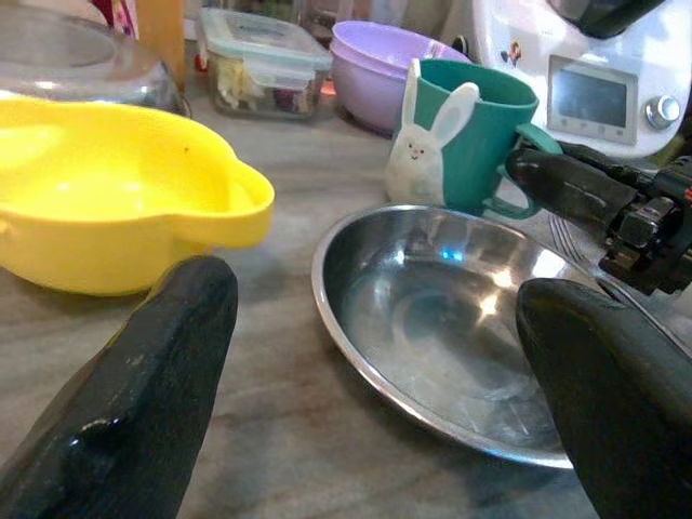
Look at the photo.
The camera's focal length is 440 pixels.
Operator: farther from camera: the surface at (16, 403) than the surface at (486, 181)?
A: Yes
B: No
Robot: B
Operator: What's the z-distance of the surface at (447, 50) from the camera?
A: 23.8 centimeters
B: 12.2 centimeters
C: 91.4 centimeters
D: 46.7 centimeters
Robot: D
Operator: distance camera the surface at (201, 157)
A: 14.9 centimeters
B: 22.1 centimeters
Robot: B
